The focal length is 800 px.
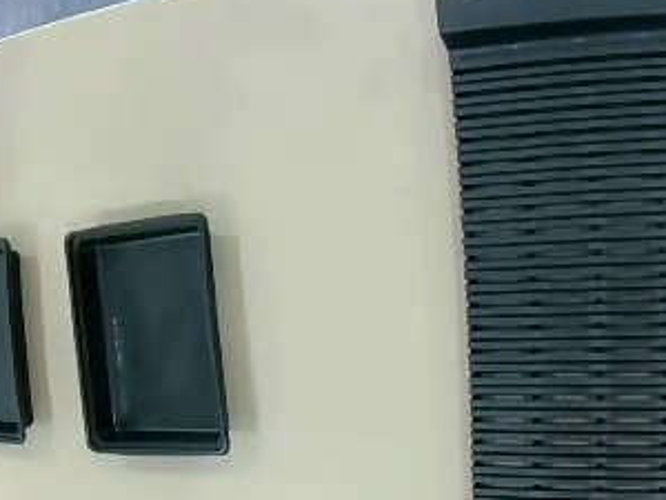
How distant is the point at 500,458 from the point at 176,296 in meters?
0.290

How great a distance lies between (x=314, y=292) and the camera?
0.599 m

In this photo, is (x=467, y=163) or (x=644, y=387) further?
(x=467, y=163)

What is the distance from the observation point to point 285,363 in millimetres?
608

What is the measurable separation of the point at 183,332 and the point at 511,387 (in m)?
0.271

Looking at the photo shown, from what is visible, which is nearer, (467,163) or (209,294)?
(467,163)

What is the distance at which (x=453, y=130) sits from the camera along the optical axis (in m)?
0.558

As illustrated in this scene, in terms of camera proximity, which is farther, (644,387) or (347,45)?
(347,45)

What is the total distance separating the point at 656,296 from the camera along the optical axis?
1.614 feet

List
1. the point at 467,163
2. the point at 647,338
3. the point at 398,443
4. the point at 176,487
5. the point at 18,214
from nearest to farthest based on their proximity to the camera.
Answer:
the point at 647,338, the point at 467,163, the point at 398,443, the point at 176,487, the point at 18,214

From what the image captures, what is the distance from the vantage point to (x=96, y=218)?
0.669m

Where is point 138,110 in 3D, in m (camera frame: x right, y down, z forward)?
(-0.162, -0.120, 0.649)

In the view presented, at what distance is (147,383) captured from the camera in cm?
65.5

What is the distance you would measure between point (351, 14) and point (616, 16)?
0.200 meters

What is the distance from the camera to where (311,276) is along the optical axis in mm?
600

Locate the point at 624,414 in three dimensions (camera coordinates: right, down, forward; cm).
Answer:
(19.7, 10.6, 50.0)

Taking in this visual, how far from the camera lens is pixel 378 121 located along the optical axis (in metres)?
0.577

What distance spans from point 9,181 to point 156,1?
0.220 m

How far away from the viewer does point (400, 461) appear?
1.895ft

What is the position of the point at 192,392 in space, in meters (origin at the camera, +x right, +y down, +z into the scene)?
(-0.116, 0.116, 0.639)

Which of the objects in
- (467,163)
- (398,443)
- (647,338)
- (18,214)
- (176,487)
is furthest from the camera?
(18,214)

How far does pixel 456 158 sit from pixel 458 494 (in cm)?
24.4

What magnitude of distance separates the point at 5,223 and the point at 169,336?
8.23 inches
